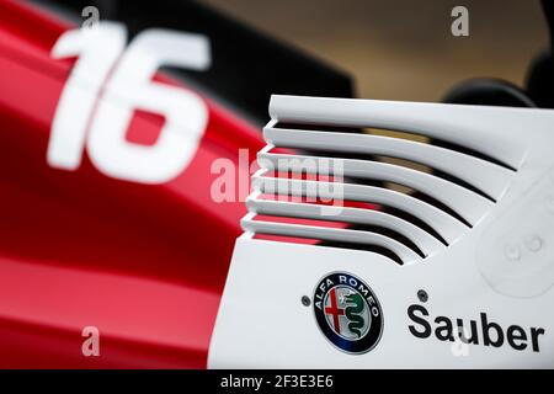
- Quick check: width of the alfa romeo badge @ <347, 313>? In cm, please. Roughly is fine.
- 7 centimeters
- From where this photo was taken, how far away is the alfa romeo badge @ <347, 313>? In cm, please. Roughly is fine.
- 104 centimeters
